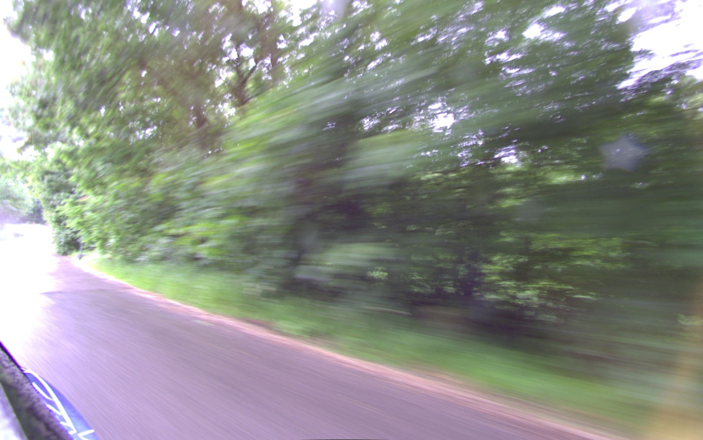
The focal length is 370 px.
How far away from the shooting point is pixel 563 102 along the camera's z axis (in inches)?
103

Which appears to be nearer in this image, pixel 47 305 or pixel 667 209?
pixel 667 209

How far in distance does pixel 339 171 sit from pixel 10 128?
23852 mm

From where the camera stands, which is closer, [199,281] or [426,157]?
[426,157]

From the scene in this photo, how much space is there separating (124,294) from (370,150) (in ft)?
26.7

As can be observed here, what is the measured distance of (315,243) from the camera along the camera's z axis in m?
6.06

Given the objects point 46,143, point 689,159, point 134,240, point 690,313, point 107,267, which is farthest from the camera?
point 46,143

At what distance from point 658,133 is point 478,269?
90.4 inches

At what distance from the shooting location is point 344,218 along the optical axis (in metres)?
5.48

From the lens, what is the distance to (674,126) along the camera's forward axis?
140 inches

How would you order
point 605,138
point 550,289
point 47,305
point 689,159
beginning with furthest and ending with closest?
point 47,305 → point 550,289 → point 605,138 → point 689,159

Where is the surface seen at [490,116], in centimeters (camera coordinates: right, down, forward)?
(122, -84, 309)

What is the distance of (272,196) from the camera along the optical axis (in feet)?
15.3

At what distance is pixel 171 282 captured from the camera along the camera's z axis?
9308 mm

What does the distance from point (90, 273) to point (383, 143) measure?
550 inches

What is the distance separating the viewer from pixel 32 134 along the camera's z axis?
19.1 meters

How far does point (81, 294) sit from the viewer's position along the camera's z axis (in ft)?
29.2

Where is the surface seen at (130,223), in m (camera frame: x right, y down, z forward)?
(-6.57, 0.15, 11.11)

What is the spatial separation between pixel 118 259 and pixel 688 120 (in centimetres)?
1551

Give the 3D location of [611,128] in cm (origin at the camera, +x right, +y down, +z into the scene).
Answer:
(254, -84, 349)

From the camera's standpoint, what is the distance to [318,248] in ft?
19.8

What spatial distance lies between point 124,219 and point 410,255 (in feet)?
40.3

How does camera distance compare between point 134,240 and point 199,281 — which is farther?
point 134,240
